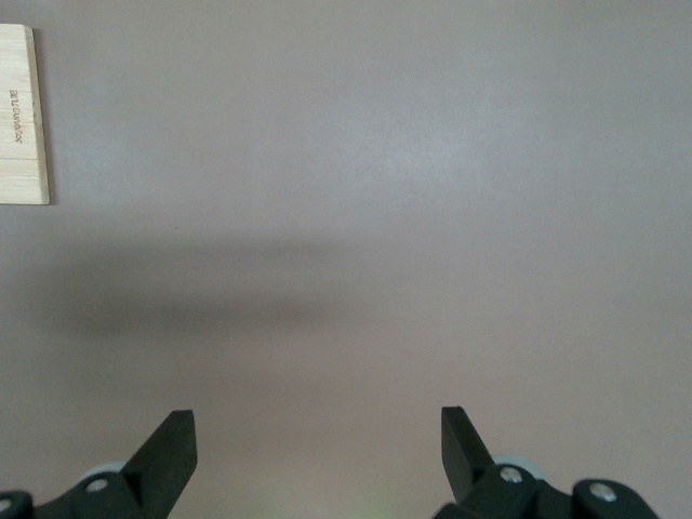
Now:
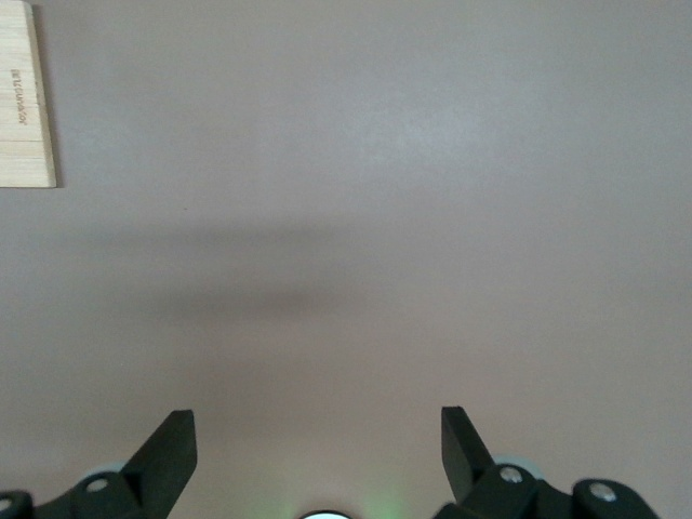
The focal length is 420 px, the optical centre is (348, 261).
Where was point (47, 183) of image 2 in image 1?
[40, 200]
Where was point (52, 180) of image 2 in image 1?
[45, 197]
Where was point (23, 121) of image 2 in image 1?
[19, 140]
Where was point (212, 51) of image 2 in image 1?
[206, 74]
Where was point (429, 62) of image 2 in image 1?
[418, 88]
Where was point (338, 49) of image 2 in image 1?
[330, 74]
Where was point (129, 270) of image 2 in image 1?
[119, 287]
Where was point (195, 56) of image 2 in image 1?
[189, 79]
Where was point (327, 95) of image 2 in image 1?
[318, 119]
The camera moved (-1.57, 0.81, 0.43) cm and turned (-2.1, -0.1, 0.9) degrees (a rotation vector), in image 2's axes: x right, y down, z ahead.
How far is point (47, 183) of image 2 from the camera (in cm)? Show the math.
Match in image 1: (40, 200)
Lens distortion: small
Without the rotation = (40, 200) rotated by (2.1, 0.1, -0.9) degrees = (38, 189)
Shift in x = 38 - 47 = -9 px, too small to triangulate
Depth ≈ 58.8 cm
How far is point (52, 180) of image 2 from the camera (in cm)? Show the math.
Match in image 1: (45, 197)
Lens distortion: small
Without the rotation = (45, 197) rotated by (2.1, 0.1, -0.9) degrees = (43, 186)
Shift in x = 43 - 52 = -9 px, too small to triangulate
Depth ≈ 59.2 cm
